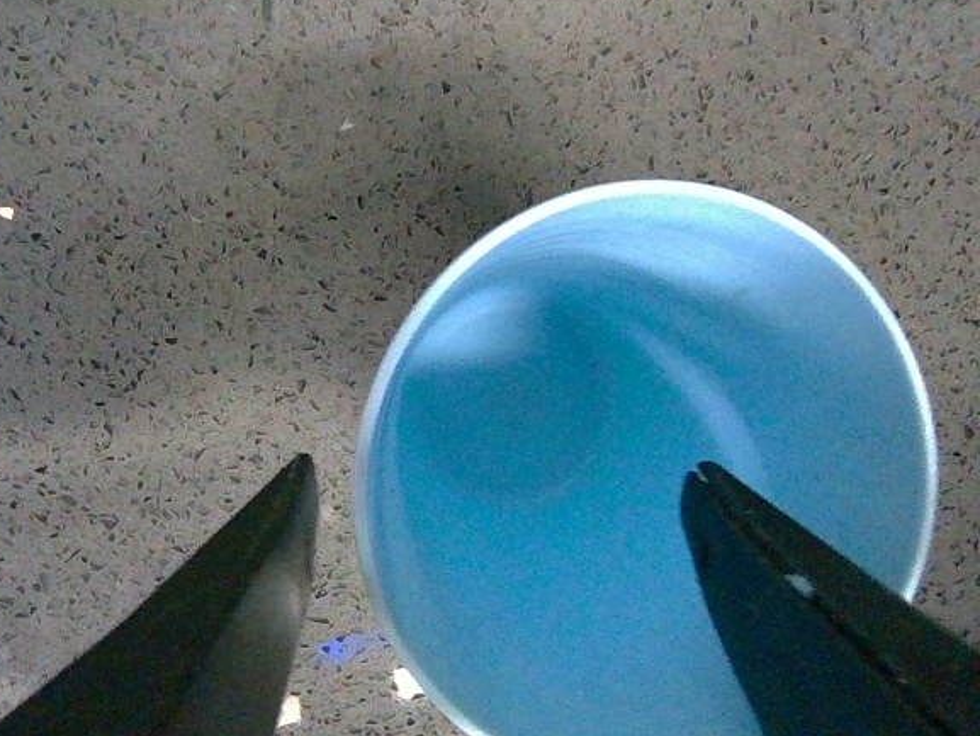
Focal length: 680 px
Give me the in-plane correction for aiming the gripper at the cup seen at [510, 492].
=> right 0.4 inches, down 1.8 inches
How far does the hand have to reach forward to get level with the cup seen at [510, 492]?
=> roughly 1.8 inches
